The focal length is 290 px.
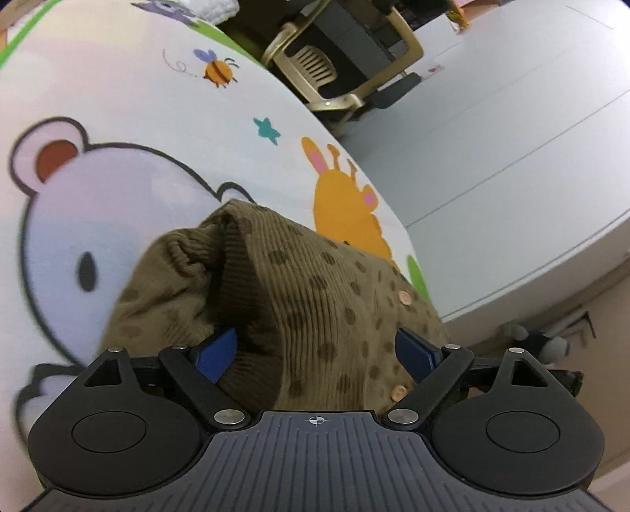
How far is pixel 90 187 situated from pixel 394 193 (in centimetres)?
115.5

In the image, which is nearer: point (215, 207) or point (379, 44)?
point (215, 207)

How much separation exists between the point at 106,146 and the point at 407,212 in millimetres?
1067

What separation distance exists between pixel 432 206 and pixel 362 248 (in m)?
0.744

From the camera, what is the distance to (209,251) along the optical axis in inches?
5.68

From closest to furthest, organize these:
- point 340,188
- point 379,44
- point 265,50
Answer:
1. point 340,188
2. point 379,44
3. point 265,50

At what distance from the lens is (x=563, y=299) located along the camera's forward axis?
929mm

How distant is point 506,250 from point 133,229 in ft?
3.039

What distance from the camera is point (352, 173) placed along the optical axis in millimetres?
472

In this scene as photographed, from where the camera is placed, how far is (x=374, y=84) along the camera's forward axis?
0.956 meters

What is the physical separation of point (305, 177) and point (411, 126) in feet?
3.625

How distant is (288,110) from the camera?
1.330 feet

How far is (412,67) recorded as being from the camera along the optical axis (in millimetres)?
1272

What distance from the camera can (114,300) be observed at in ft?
0.419

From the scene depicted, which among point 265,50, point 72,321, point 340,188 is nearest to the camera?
point 72,321

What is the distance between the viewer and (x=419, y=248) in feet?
3.282

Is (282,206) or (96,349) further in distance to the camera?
(282,206)

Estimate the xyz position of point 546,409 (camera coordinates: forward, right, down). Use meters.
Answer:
(0.050, 0.058, 0.037)

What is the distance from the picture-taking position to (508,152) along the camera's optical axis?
33.11 inches

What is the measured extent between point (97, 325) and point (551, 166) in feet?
3.678

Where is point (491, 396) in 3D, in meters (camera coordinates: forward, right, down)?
(0.061, 0.045, 0.035)

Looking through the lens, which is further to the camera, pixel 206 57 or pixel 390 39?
pixel 390 39

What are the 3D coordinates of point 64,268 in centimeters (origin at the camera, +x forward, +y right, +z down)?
(10.8, -12.7, 0.4)
